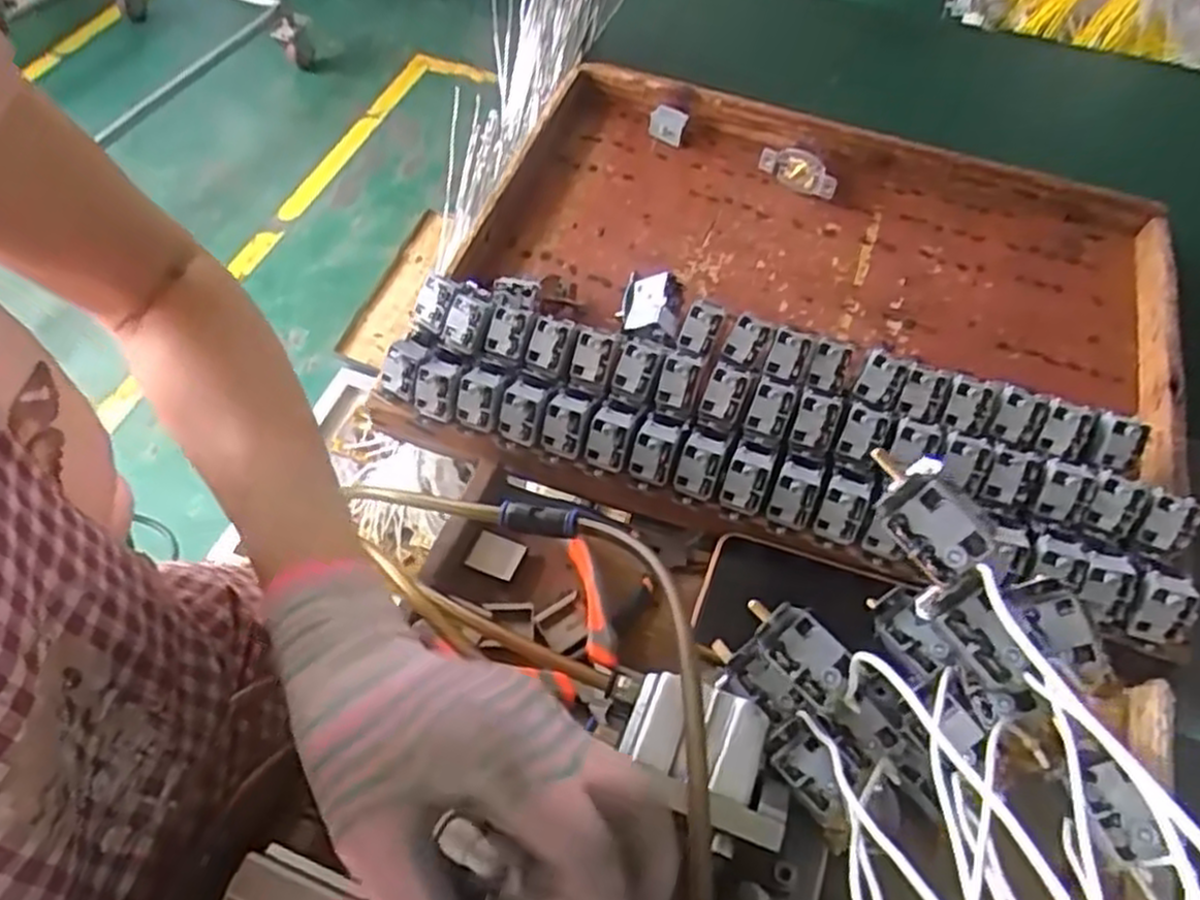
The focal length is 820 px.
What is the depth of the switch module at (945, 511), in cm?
28.0
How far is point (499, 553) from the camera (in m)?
0.49
